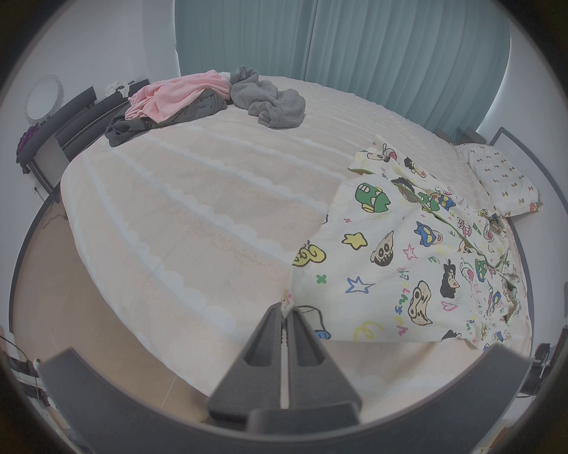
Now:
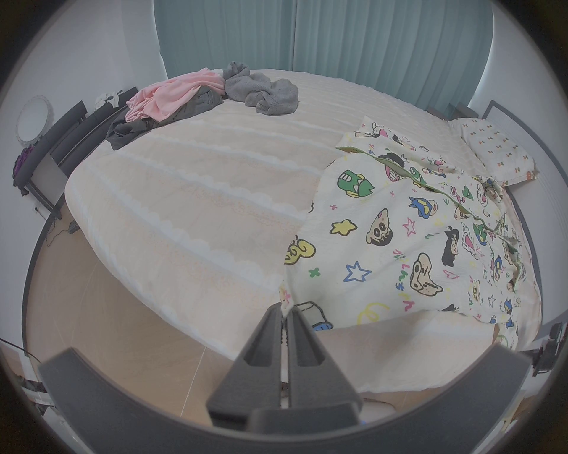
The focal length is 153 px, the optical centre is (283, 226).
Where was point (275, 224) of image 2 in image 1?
[255, 266]
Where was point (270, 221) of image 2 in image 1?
[251, 262]
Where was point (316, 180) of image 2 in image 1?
[310, 213]
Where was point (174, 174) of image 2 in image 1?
[160, 188]
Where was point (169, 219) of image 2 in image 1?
[147, 241]
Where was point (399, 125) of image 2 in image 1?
[407, 149]
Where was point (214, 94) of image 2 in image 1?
[218, 98]
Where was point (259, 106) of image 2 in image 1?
[262, 117]
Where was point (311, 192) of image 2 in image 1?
[302, 229]
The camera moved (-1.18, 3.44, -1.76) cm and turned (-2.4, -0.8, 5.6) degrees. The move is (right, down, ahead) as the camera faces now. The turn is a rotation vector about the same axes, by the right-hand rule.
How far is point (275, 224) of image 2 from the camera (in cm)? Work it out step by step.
Same point in image 1: (255, 266)
Lens distortion: small
With the camera's turn undone = (255, 266) rotated by (2.4, 0.8, -5.6) degrees = (261, 262)
Parallax in y = 262 − 224 = 38 px
Pixels from centre = 262 − 226 = 36 px
Depth = (focal length × move down − pixels from centre × move ahead) / parallax = (153 × 3.44 − 36 × (-1.76)) / 38 = (526.32 − (-63.36)) / 38 = 589.68 / 38 = 15.5 cm
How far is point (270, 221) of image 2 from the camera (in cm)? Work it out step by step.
Same point in image 1: (251, 262)
Lens distortion: small
With the camera's turn undone = (251, 262) rotated by (2.4, 0.8, -5.6) degrees = (257, 258)
Parallax in y = 258 − 221 = 37 px
Pixels from centre = 258 − 226 = 32 px
Depth = (focal length × move down − pixels from centre × move ahead) / parallax = (153 × 3.44 − 32 × (-1.76)) / 37 = (526.32 − (-56.32)) / 37 = 582.64 / 37 = 15.7 cm
